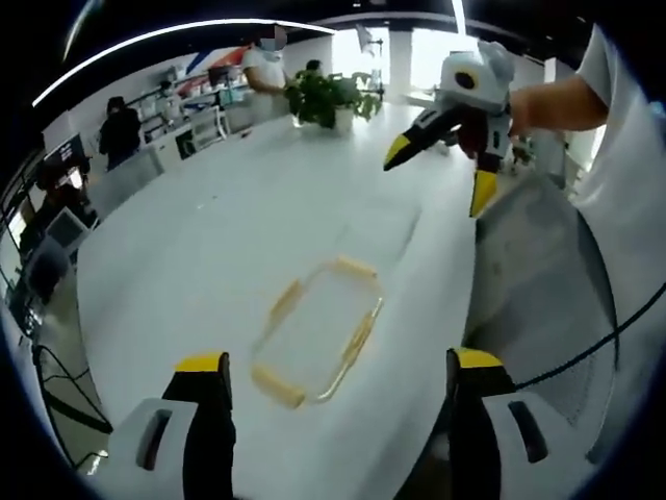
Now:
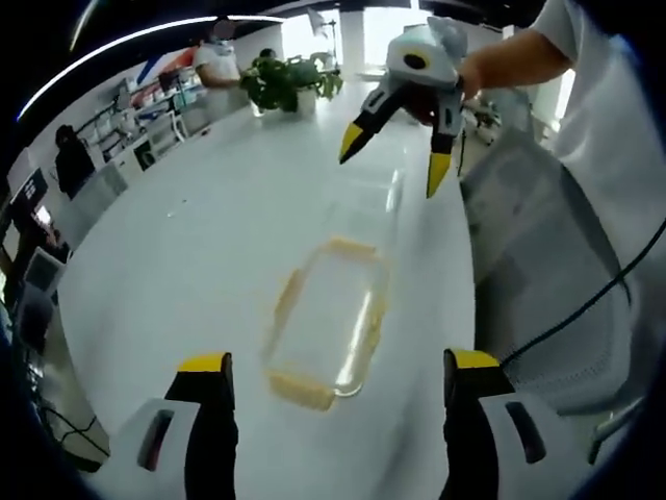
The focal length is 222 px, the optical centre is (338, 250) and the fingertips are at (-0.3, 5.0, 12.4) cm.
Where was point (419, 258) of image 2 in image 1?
[419, 290]
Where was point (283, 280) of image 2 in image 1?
[284, 286]
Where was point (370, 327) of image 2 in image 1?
[352, 344]
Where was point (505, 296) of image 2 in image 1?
[497, 342]
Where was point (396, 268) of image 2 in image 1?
[393, 295]
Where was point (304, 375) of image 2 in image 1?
[285, 374]
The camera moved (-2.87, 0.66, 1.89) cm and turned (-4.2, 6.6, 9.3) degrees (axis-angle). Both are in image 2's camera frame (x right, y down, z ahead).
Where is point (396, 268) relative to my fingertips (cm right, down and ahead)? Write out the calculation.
In image 1: (393, 295)
Lens distortion: small
Without the rotation = (393, 295) rotated by (4.2, -6.6, -9.3) degrees = (371, 270)
Disparity in x = 371 − 396 = -25 px
Pixels from centre = 371 − 338 = 33 px
Depth = (focal length × move right − pixels from centre × move ahead) / disparity = (222 × (-2.87) − 33 × 1.89) / (-25) = (-637.14 − 62.37) / (-25) = -699.51 / (-25) = 28.0 cm
Right of the camera ≈ 7.6 cm
Down from the camera ≈ 2.3 cm
Offset = (right, down, depth) − fingertips = (7.6, 2.3, 28.0) − (-0.3, 5.0, 12.4) = (7.9, -2.7, 15.6) cm
Would the fingertips close on that exact spot? no
